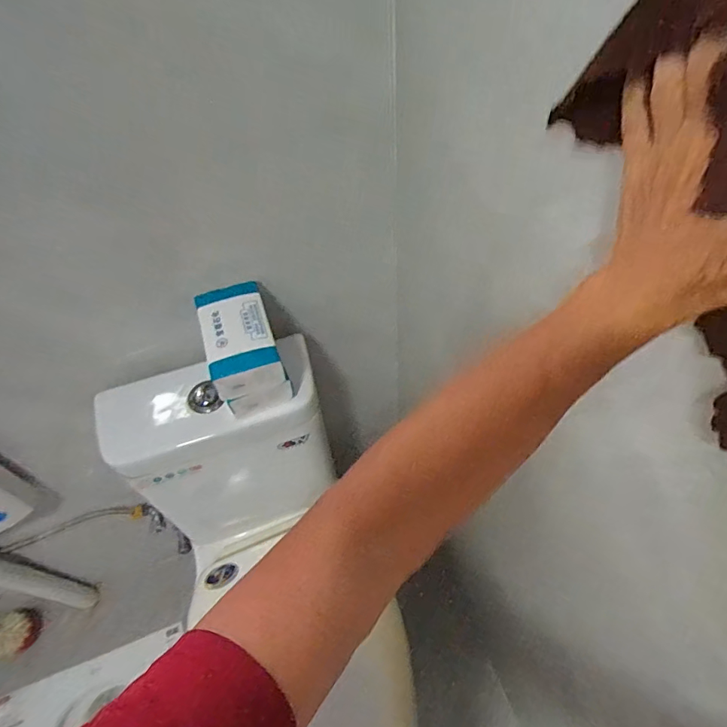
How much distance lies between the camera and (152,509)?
107.5 centimetres

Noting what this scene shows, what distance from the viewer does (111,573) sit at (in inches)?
47.49

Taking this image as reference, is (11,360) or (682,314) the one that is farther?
(11,360)

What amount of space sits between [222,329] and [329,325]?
0.25 m

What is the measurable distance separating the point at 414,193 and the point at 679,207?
21.48 inches

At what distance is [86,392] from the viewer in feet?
2.75

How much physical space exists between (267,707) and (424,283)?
735mm

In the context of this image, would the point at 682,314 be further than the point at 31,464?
No

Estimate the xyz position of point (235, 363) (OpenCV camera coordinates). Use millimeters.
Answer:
(-164, 0, 610)

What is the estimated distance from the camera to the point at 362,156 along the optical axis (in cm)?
67.7

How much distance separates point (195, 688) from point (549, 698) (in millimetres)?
1200

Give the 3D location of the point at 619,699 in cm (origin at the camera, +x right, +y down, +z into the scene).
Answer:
(55.5, 73.0, 103.7)

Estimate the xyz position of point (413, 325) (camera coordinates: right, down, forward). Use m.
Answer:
(0.095, -0.072, 0.902)

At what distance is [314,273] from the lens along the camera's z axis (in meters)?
0.77

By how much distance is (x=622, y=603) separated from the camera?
3.548ft

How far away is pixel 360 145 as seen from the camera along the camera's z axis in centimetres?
66.1

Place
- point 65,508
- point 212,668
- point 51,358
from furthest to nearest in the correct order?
point 65,508 > point 51,358 > point 212,668

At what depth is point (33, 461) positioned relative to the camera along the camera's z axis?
861 mm

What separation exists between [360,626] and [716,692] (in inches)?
46.10

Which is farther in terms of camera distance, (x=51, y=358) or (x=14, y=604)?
(x=14, y=604)

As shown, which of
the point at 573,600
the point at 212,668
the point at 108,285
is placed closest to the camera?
the point at 212,668

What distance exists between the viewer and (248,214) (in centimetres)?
62.7

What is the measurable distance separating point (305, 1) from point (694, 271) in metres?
0.48
